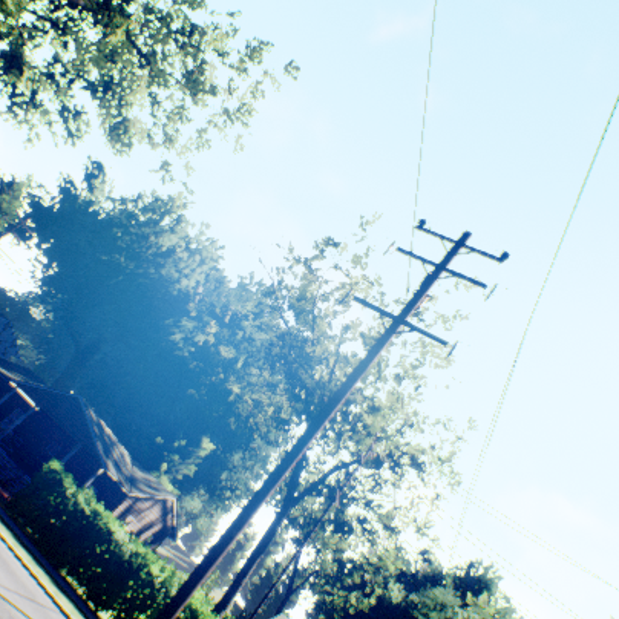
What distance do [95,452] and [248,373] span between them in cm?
2935

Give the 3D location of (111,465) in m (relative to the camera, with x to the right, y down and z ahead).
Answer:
(-13.01, 10.14, 31.21)

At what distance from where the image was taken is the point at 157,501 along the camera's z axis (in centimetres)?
3775

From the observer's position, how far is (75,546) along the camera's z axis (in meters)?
20.6

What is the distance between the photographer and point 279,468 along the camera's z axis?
7784mm

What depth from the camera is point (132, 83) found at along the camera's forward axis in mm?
17606

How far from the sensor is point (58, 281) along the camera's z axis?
2254 inches

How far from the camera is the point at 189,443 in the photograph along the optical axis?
196 ft

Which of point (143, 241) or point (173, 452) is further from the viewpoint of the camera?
point (143, 241)

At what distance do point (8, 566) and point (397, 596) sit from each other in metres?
59.6

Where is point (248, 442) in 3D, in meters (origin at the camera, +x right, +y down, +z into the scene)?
(-8.44, 18.07, 66.13)

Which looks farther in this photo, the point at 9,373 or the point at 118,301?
the point at 118,301

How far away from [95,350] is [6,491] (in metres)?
35.7

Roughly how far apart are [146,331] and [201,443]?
15306 mm

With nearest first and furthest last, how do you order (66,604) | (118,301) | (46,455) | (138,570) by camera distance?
(66,604) → (138,570) → (46,455) → (118,301)

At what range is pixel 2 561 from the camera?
1526 cm

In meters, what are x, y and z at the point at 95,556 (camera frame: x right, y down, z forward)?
(-9.23, 10.63, 20.50)

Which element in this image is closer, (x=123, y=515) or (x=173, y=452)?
(x=123, y=515)

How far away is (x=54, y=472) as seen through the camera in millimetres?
22953

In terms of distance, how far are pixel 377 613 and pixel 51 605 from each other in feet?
170

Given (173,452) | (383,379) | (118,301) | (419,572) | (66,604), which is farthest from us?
(419,572)

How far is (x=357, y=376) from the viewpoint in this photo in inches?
348

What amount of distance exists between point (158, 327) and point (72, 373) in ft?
56.8
